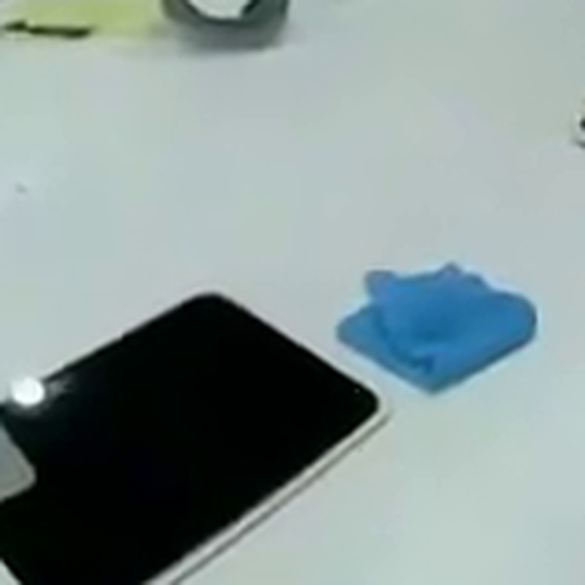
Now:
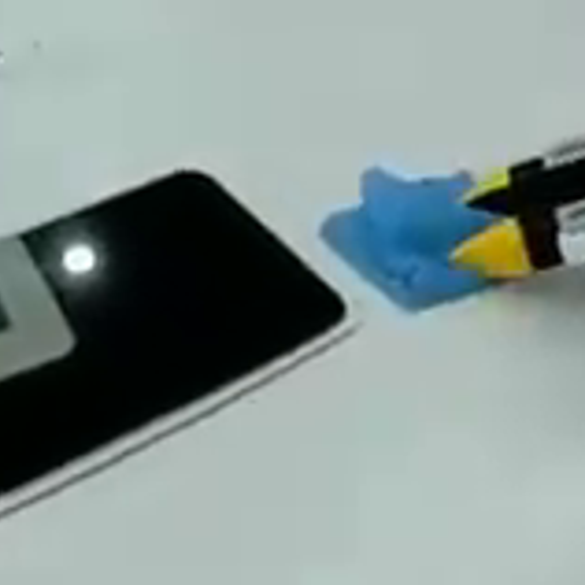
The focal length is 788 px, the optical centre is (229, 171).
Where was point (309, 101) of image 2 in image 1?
[295, 217]
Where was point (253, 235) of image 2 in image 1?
[278, 345]
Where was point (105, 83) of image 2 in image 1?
[99, 219]
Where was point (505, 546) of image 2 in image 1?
[561, 578]
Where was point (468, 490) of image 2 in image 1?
[518, 538]
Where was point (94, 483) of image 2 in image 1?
out of view
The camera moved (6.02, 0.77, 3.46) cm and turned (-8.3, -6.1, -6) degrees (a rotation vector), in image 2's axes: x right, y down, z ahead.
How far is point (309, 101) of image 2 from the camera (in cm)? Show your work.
Match in image 1: (295, 217)
Lens distortion: small
Corrected for the turn = (295, 217) rotated by (8.3, 6.1, 6) degrees = (381, 114)
Parallax in x = 381 - 309 = 72 px
Pixels from centre = 381 - 229 = 152 px
Depth = (focal length * move right - pixels from centre * move ahead) / parallax = (788 * 6.02 - 152 * 3.46) / 72 = (4743.76 - 525.92) / 72 = 4217.84 / 72 = 58.6 cm
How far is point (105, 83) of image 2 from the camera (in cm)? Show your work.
Match in image 1: (99, 219)
Lens distortion: small
Corrected for the turn = (99, 219) rotated by (8.3, 6.1, 6) degrees = (185, 95)
Parallax in x = 185 - 105 = 80 px
Pixels from centre = 185 - 229 = -44 px
Depth = (focal length * move right - pixels from centre * move ahead) / parallax = (788 * 6.02 - (-44) * 3.46) / 80 = (4743.76 - (-152.24)) / 80 = 4896 / 80 = 61.2 cm
